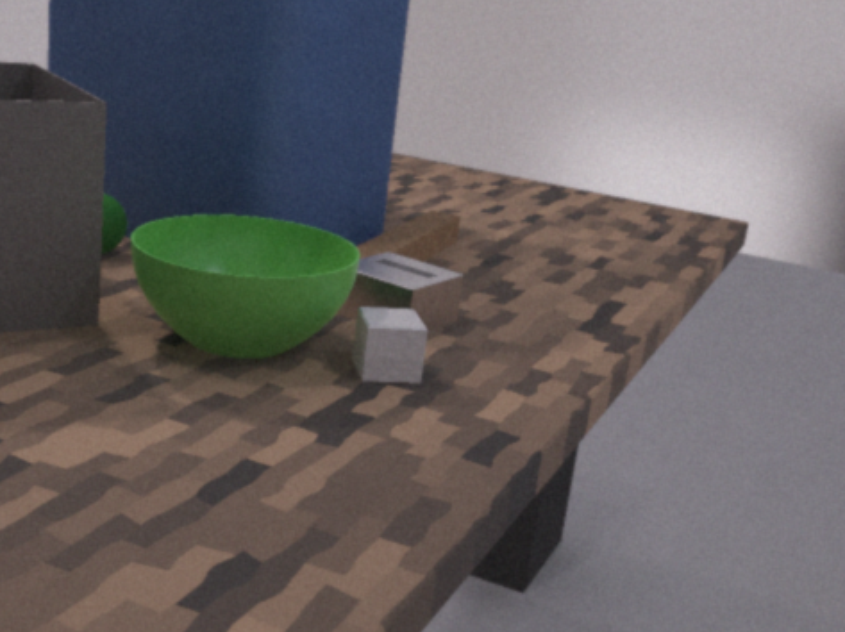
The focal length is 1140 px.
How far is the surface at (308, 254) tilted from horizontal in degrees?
76

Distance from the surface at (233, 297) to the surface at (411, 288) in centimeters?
15.8

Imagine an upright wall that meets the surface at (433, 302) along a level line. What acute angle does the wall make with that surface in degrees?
0

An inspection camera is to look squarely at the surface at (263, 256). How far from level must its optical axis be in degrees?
22

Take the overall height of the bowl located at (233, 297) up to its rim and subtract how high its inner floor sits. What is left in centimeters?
5.8

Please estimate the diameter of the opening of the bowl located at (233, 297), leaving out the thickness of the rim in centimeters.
14.3

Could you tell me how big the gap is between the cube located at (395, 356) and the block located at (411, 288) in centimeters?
4.9

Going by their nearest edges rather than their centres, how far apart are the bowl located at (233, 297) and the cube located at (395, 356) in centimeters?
1.0

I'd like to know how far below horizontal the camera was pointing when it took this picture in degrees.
18

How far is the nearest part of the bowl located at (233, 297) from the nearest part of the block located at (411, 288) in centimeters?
2.9

